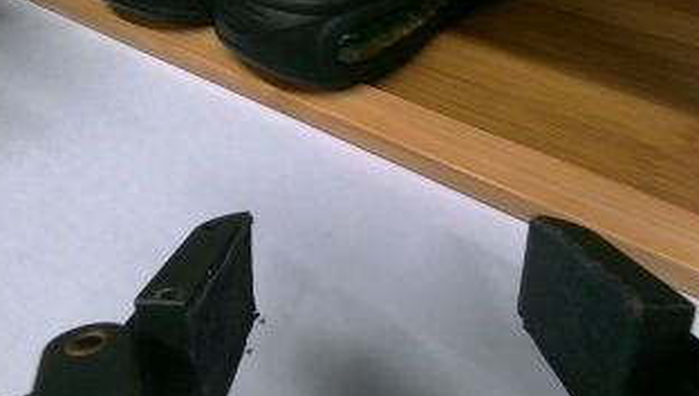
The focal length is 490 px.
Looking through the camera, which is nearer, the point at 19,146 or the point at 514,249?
the point at 514,249

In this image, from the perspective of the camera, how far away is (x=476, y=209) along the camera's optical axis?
15.2 cm

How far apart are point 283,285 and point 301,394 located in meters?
0.031

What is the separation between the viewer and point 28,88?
0.201m

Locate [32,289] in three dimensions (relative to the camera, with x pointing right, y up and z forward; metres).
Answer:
(-0.094, -0.027, 0.142)

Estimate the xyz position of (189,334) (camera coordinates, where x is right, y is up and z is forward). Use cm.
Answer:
(-2.2, -1.9, 6.5)

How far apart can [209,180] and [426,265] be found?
0.255 feet

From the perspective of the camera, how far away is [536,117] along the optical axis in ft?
0.551

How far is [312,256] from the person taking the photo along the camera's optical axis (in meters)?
0.144

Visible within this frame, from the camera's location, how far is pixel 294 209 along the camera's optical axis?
155 mm

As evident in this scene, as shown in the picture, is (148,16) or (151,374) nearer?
(151,374)

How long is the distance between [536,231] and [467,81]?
3.96 inches

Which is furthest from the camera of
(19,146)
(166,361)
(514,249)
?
(19,146)

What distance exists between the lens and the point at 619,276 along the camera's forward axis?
0.237 feet

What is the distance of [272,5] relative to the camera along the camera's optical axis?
0.157 m

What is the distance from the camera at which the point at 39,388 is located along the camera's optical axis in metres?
0.055

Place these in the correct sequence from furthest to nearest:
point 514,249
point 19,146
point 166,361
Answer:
1. point 19,146
2. point 514,249
3. point 166,361

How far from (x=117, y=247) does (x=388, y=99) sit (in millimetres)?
101

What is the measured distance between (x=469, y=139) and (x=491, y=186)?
19 mm

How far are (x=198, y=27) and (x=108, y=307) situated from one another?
12.1cm

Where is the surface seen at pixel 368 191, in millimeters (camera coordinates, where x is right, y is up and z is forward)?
(6, 2, 158)

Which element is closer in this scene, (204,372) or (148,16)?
(204,372)

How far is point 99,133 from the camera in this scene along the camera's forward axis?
182 mm
